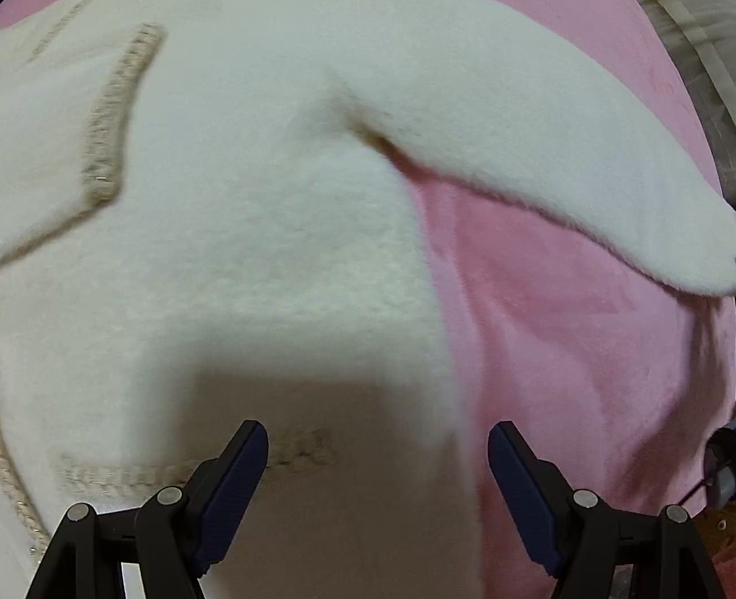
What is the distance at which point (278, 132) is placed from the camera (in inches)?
7.04

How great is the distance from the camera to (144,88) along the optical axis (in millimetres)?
162

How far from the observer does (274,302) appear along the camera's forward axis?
17.5 centimetres

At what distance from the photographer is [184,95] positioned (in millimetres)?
167

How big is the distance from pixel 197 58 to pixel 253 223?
131 millimetres

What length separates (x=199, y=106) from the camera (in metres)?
0.17

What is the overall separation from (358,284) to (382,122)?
10.1 centimetres

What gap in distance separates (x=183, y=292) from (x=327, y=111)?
0.425 ft

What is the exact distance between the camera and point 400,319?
0.19 m

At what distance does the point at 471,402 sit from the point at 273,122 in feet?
0.66

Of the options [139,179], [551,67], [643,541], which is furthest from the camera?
[551,67]

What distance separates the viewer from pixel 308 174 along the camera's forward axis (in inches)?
7.22

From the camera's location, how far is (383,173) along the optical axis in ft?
0.65

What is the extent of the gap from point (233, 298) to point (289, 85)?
5.14 inches

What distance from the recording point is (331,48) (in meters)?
0.18

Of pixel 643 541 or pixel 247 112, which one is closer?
pixel 643 541

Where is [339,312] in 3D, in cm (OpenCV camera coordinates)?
(-1.5, 0.7, 18.2)

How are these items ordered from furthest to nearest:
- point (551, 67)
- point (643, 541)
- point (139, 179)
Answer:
point (551, 67), point (139, 179), point (643, 541)

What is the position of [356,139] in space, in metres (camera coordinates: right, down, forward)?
(-0.007, -0.097, 0.197)

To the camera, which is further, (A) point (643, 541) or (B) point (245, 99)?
(B) point (245, 99)

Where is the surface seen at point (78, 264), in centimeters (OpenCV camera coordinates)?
(-16.5, -2.5, 15.0)
